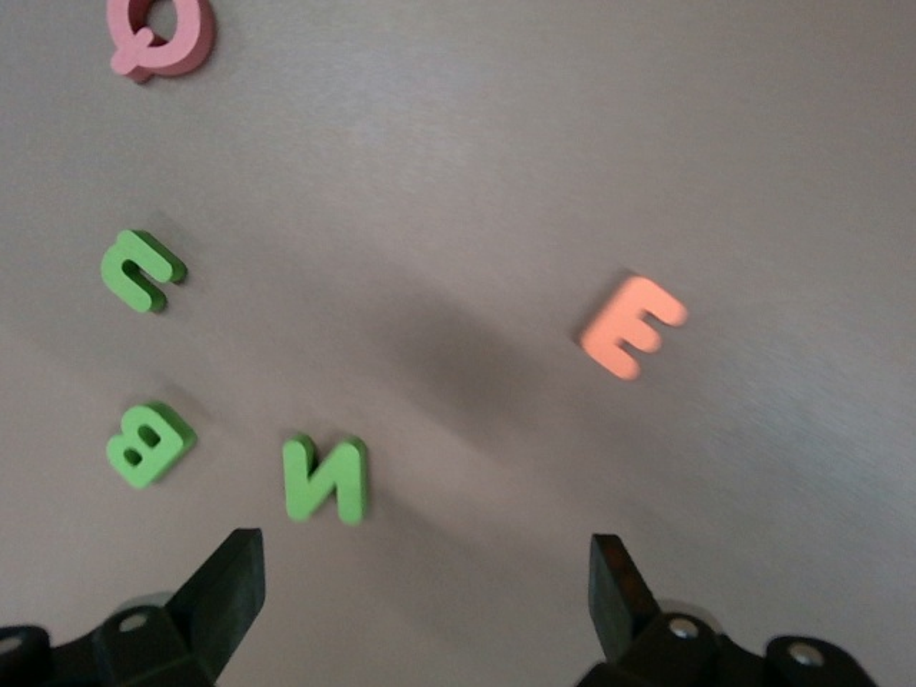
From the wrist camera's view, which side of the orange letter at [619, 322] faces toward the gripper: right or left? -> Left
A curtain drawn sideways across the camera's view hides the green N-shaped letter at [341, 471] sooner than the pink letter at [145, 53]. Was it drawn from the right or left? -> Right
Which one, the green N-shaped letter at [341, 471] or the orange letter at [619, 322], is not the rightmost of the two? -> The green N-shaped letter
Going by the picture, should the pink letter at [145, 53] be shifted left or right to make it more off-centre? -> Left
